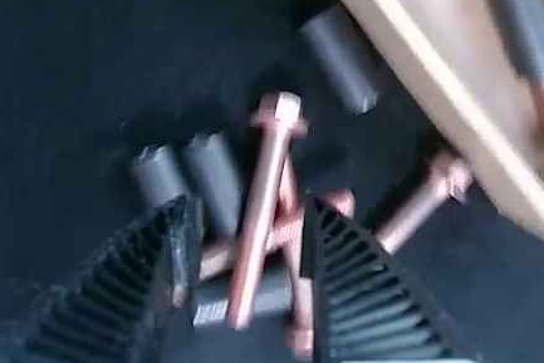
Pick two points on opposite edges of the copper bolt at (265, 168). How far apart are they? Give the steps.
True span ≈ 7.9 cm
Endpoints: (229, 292), (288, 93)
Apparent span = √((288 - 229)² + (292 - 93)²) = 208 px
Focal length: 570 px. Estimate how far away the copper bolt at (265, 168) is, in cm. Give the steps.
Depth = focal length × true span / apparent span = 570 × 7.9 / 208 = 21.6 cm
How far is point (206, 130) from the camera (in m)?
0.22
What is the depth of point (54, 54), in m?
0.21
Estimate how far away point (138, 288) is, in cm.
10.1
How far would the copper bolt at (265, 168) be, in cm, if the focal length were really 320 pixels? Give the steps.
Depth = focal length × true span / apparent span = 320 × 7.9 / 208 = 12.2 cm
